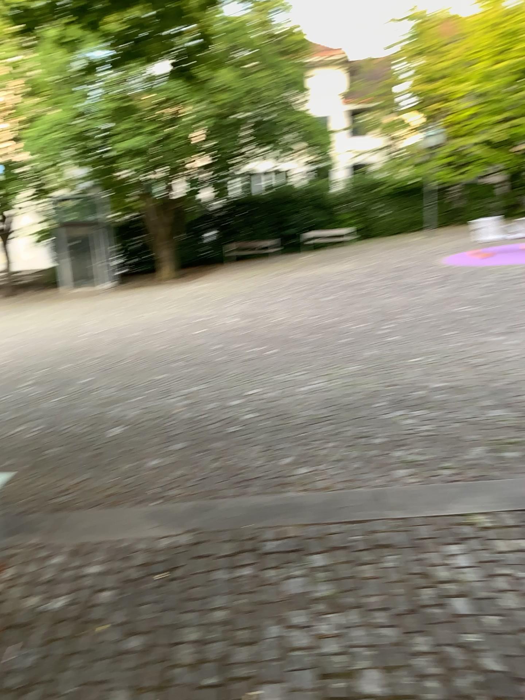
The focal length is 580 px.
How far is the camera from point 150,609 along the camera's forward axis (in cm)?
237

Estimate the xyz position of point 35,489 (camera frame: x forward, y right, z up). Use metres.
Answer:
(4.05, -1.59, -0.98)

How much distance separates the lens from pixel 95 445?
4852 mm

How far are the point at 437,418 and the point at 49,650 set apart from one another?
3.14 meters

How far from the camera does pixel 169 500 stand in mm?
3592

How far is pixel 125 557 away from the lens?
277 cm

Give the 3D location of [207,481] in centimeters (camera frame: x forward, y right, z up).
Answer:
(388, -37, -89)

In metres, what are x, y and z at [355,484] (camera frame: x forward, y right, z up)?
(3.54, 0.56, -0.83)

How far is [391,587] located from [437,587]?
182 millimetres

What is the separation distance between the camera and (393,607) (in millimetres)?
2246

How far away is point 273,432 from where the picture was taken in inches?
183

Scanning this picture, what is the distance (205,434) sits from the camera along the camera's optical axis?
4.80 metres

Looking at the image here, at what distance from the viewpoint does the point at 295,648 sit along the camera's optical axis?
2082 mm

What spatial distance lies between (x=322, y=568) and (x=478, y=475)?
4.36 ft

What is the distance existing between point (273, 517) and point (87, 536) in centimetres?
98

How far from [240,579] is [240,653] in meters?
0.44

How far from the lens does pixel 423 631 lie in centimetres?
210
